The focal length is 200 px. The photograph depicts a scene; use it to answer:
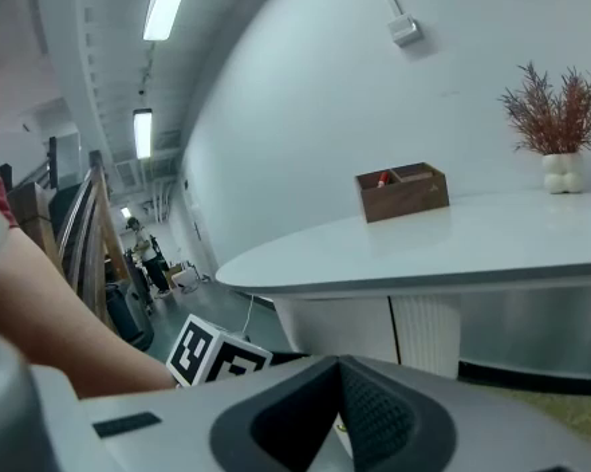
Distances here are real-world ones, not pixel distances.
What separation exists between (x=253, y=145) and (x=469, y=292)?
1472 millimetres

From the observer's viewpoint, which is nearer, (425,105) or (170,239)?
(425,105)

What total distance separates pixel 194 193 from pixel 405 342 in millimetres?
3372

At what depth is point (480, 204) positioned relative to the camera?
0.298 m

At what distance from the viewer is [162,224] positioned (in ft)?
19.007

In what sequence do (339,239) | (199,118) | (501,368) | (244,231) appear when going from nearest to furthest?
(339,239) → (501,368) → (244,231) → (199,118)

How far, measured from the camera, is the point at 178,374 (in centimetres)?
16.3

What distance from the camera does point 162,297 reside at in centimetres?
408.8

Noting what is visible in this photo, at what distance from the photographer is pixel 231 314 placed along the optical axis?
2142 mm

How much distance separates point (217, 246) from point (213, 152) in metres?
1.264

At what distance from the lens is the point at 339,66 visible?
695 mm

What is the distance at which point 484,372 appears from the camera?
491mm

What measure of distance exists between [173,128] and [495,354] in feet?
14.253

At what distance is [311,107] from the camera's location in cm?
87.4

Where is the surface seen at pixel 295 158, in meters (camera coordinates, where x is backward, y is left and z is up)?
(-1.056, 0.008, 0.410)

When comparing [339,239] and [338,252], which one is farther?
[339,239]

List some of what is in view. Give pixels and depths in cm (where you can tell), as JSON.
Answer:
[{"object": "vase", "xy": [558, 176]}, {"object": "wooden box", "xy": [401, 193], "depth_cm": 39.0}]

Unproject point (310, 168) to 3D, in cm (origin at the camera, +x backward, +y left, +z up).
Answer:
(-98.9, -6.7, 33.8)
